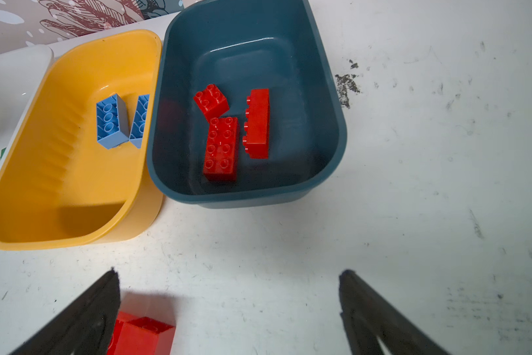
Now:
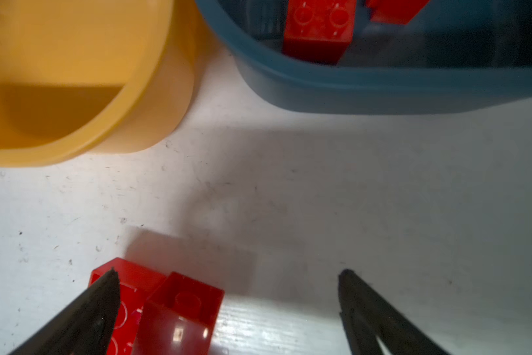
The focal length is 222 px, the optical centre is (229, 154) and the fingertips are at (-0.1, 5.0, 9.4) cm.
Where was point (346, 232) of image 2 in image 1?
[246, 278]
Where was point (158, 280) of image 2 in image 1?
[136, 318]
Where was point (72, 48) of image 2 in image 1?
[102, 184]
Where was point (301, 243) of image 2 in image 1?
[221, 288]
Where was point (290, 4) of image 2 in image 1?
[204, 158]
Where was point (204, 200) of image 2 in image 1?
[166, 266]
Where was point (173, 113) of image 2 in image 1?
[148, 215]
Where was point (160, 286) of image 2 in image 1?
[135, 320]
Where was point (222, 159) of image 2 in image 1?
[177, 239]
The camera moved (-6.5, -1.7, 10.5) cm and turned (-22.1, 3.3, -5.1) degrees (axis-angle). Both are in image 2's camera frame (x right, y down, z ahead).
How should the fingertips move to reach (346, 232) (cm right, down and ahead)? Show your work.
In image 1: (246, 278)
Lens distortion: small
With the camera's turn undone = (246, 278) rotated by (22.1, -3.3, 5.1) degrees = (226, 182)
Shift in x = 226 - 346 = -120 px
Pixels from centre = 226 - 229 = -3 px
Depth = (focal length × move right - pixels from centre × move ahead) / shift = (222 × (-6.5) - (-3) × 10.5) / (-120) = (-1443 - (-31.5)) / (-120) = -1411.5 / (-120) = 11.8 cm
Right of the camera ≈ 6.3 cm
Down from the camera ≈ 3.9 cm
Offset = (right, down, depth) - fingertips = (6.3, 3.9, 11.8) - (-0.1, 5.0, 9.4) = (6.4, -1.1, 2.4) cm
Between the fingers? no
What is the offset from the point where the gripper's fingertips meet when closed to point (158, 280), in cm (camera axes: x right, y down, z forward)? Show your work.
In image 1: (136, 318)
Lens distortion: small, but non-square pixels can throw off triangulation
Estimated depth ≈ 11.4 cm
Right of the camera ≈ -3.7 cm
Down from the camera ≈ 6.1 cm
Offset = (right, down, depth) - fingertips = (-3.7, 6.1, 11.4) - (-0.1, 5.0, 9.4) = (-3.6, 1.1, 2.0) cm
Between the fingers? no
